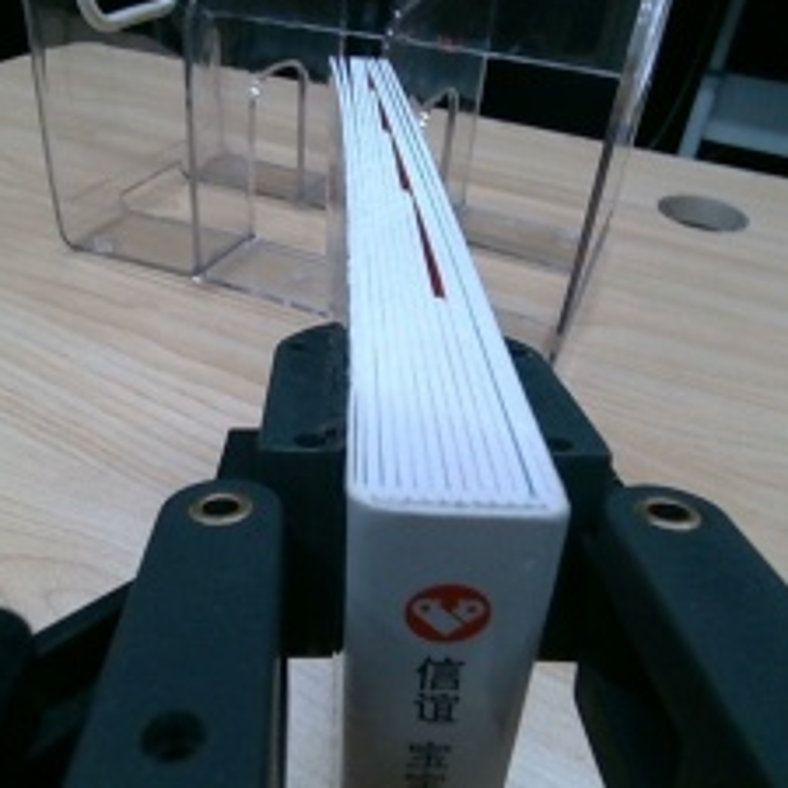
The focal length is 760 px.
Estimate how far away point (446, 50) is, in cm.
31.6
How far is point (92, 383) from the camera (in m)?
0.289
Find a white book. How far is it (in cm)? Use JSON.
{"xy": [457, 527], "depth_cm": 6.7}
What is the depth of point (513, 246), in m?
0.390
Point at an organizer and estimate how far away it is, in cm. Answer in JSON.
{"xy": [229, 43], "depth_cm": 30.7}
